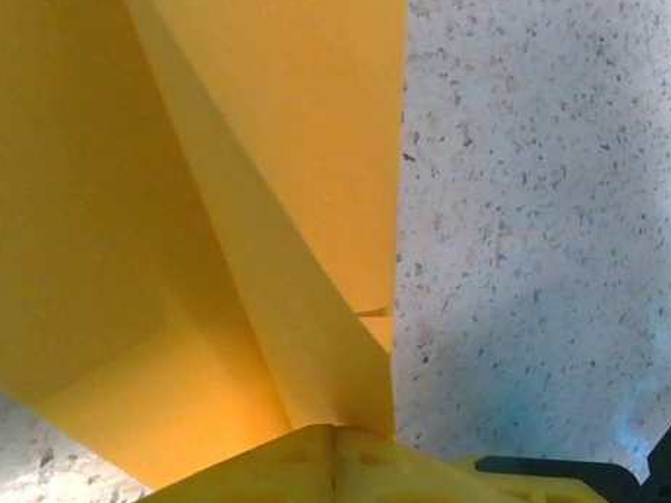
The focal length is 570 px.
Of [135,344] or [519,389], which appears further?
[519,389]

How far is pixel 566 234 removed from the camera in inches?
7.21

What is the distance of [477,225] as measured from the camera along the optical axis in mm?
159

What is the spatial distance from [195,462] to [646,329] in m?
0.185

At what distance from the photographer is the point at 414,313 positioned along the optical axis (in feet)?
0.493

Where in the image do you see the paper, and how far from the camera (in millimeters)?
(151, 164), 102 millimeters

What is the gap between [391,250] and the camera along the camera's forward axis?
142 millimetres

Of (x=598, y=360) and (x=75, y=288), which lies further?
(x=598, y=360)

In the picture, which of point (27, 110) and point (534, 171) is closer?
point (27, 110)

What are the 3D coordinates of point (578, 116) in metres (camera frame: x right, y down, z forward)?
(0.076, -0.042, 0.178)

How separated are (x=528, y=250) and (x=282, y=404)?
3.61 inches

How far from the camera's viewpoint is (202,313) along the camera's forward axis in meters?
0.112

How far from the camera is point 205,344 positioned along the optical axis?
0.114m

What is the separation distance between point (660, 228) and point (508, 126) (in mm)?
98

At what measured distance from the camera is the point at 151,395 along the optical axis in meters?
0.110

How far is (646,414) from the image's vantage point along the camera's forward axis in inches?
9.22

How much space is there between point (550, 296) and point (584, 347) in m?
0.031

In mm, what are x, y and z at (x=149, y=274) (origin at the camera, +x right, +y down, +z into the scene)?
(-34, 4, 105)
